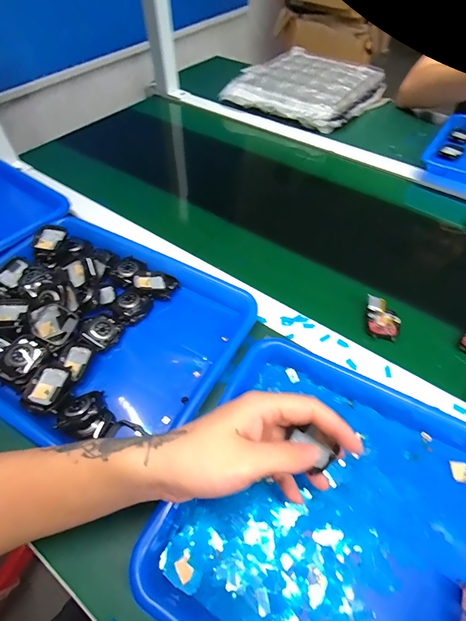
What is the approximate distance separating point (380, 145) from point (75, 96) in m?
1.022

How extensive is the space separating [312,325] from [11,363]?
1.092 ft

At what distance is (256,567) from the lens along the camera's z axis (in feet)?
0.854

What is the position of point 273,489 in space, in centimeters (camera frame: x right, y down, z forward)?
(3.6, 15.9, 29.0)

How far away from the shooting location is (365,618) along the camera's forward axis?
0.245 meters

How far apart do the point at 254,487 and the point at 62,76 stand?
123.6cm

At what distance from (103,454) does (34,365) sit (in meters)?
0.168

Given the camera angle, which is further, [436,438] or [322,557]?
[436,438]

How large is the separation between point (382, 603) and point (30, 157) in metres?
0.848

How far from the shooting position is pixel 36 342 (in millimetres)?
349

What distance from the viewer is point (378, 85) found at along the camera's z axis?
0.775 meters

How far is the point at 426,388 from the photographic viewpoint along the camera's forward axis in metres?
0.357

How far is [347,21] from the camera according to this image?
1.475 meters

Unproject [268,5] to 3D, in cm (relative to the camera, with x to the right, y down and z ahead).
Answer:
(18.1, -153.9, 164.8)

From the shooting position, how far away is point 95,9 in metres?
1.120

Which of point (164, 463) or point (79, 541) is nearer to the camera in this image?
point (164, 463)

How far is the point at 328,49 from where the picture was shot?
1553 millimetres

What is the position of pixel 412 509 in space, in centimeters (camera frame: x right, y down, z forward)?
(15.8, 17.6, 28.9)

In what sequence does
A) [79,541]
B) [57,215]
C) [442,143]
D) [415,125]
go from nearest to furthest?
[79,541]
[57,215]
[442,143]
[415,125]

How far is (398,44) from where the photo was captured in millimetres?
1542

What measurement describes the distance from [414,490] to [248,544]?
0.158 metres

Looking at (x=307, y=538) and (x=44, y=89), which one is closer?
(x=307, y=538)

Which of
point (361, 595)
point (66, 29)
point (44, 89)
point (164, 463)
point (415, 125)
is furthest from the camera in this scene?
point (66, 29)
